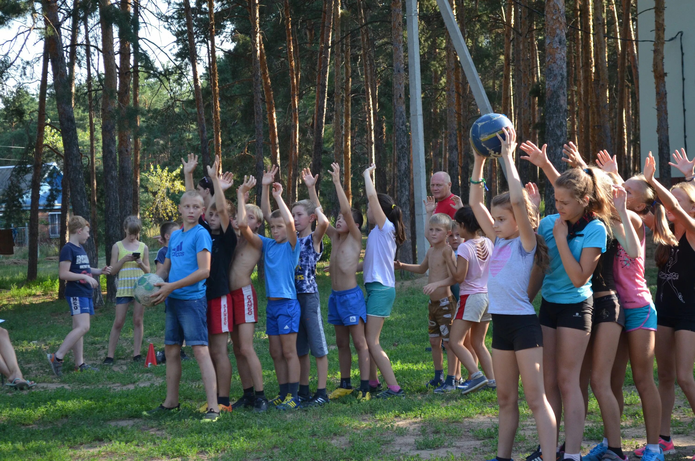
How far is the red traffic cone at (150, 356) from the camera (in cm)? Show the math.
Opposite edges: (152, 343), (147, 367)
Physical size ≈ 34.6 cm
Size in pixels = √((152 - 147)² + (367 - 343)²) = 25 px
Focal length ≈ 590 px
Distance from the camera = focal length × physical size / size in pixels = 590 × 34.6 / 25 = 816.6 cm
